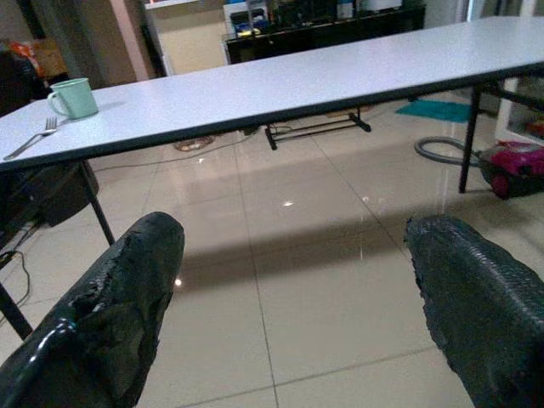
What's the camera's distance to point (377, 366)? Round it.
about 85 cm
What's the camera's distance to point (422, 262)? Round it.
about 9 cm
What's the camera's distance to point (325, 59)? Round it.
about 90 cm
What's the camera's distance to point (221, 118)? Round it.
about 61 cm
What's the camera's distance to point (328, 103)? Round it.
about 61 cm
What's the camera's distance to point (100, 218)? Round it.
about 125 cm
